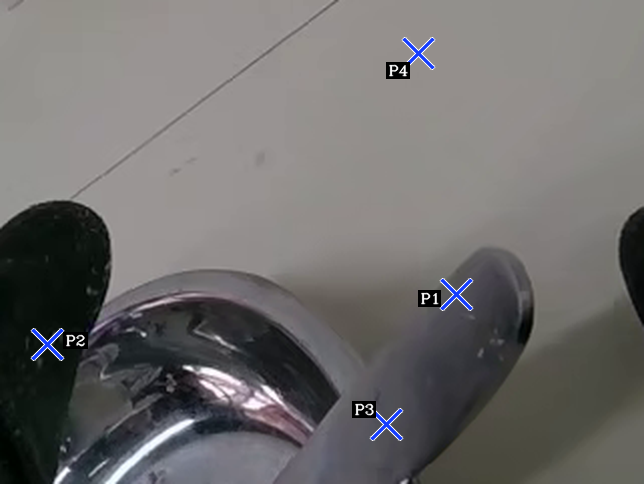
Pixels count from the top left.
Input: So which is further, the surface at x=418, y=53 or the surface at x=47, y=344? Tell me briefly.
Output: Farther: the surface at x=418, y=53
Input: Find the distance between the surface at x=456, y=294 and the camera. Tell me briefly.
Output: The camera is 9.1 cm from the surface at x=456, y=294.
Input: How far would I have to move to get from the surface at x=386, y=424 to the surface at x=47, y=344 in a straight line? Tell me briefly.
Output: It's about 3.8 cm.
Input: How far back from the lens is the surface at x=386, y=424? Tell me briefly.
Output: 9.1 cm or so.
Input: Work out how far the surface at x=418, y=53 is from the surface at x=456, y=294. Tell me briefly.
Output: Straight line: 10.8 cm.
